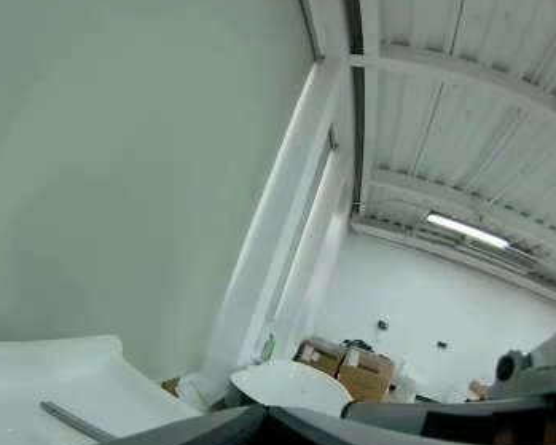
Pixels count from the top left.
Between the squeegee @ [77, 423] and pixel [260, 369], the one that comes first in depth is the squeegee @ [77, 423].
Between pixel [62, 276] and pixel [247, 279], the one that comes first in depth is pixel [62, 276].
Between pixel [169, 279] and pixel [397, 225], the one that comes first in depth is pixel [169, 279].
Between pixel [298, 109] and pixel [405, 393], the one that comes first in depth is pixel [298, 109].
Straight-line distance, pixel [405, 393] to the squeegee @ [77, 423]: 4.4 metres.
As the crow flies, pixel [260, 369] to pixel [397, 225] is 3.8 metres.
